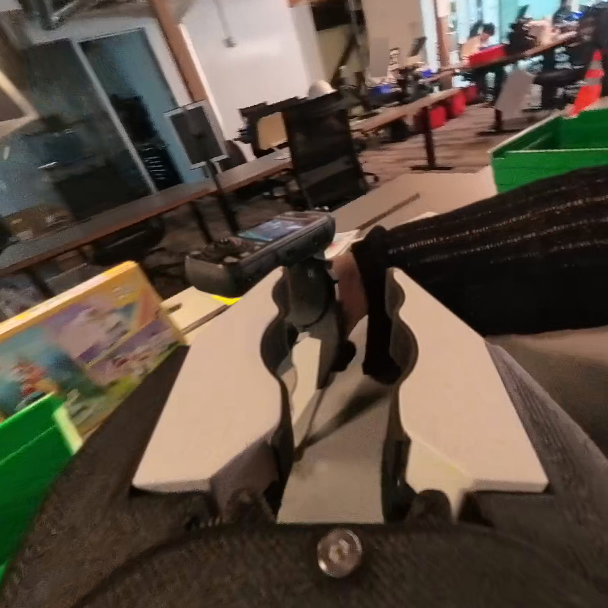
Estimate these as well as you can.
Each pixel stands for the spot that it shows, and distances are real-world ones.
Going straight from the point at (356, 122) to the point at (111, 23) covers 4149 millimeters.
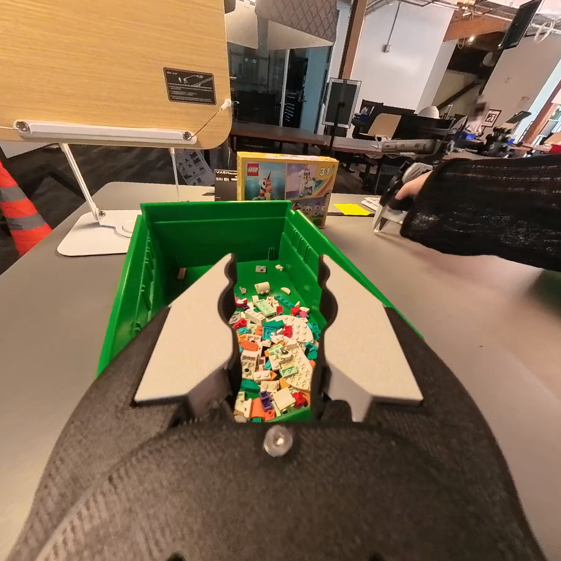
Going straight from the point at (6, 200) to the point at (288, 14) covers 1316 millimeters.
